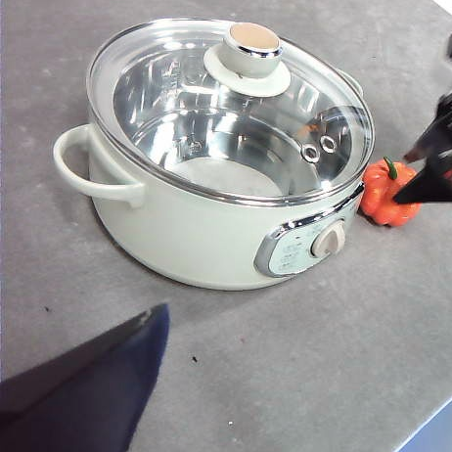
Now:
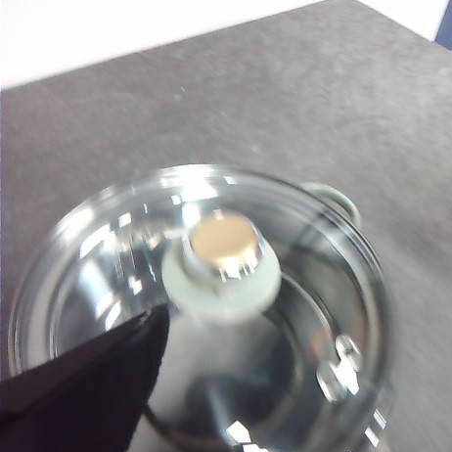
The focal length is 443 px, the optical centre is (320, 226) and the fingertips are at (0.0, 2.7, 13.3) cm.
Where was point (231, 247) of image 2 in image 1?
[258, 45]
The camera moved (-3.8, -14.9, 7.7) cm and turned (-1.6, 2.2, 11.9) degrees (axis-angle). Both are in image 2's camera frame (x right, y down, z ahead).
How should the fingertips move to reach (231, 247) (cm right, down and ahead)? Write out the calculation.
In image 1: (258, 45)
Lens distortion: small
Without the rotation = (258, 45) rotated by (1.6, -2.2, -11.9) degrees = (202, 48)
Parallax in y = 48 − 247 = -199 px
Pixels from centre = 48 − 226 = -178 px
Depth = (focal length × move down − pixels from centre × move ahead) ÷ parallax = (443 × (-14.9) − (-178) × 7.7) ÷ (-199) = (-6600.7 − (-1370.6)) ÷ (-199) = -5230.1 ÷ (-199) = 26.3 cm
Right of the camera = (x − centre x) × depth ÷ focal length = (231 − 320) × 26.3 ÷ 443 = -5.3 cm
Down from the camera = (y − centre y) × depth ÷ focal length = (247 − 226) × 26.3 ÷ 443 = 1.2 cm
From the fingertips = (right, down, depth) − fingertips = (-5.3, 1.2, 26.3) − (0.0, 2.7, 13.3) = (-5.3, -1.5, 13.0) cm
Would the fingertips close on that exact spot? no
